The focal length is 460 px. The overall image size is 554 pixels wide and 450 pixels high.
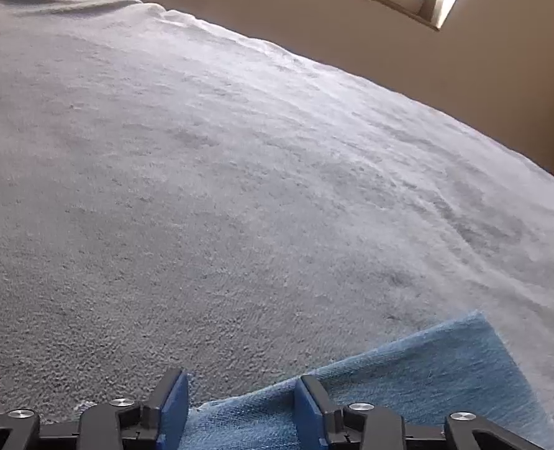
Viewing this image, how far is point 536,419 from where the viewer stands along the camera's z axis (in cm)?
18.8

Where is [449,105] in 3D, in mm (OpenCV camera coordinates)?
(614, -433, 1529)

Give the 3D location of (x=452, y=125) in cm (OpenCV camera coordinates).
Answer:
(32.9, -19.1, 81.3)

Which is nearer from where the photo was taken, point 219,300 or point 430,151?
point 219,300

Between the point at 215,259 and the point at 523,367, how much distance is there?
0.782 ft

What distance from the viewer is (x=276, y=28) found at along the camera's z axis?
1.367 metres

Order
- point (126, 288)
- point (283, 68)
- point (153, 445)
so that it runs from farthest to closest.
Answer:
point (283, 68)
point (126, 288)
point (153, 445)

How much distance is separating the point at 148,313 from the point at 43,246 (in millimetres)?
68

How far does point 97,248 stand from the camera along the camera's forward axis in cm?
23.0

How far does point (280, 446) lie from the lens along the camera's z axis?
0.126 meters

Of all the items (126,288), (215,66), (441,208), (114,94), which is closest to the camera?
(126,288)

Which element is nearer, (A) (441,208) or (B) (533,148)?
(A) (441,208)

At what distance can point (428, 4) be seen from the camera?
4.776 ft

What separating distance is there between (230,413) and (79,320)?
9.4 centimetres

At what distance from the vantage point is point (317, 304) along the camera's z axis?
259 millimetres

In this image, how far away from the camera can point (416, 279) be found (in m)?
0.324

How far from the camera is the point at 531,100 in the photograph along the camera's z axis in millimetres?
1517

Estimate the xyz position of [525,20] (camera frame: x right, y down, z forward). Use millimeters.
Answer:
(885, -746, 1361)

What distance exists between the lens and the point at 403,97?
2.681ft

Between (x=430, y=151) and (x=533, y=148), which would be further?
(x=533, y=148)

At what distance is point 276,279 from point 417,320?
9.8 centimetres

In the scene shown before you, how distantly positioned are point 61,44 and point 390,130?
417 millimetres

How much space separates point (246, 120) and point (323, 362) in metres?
0.270
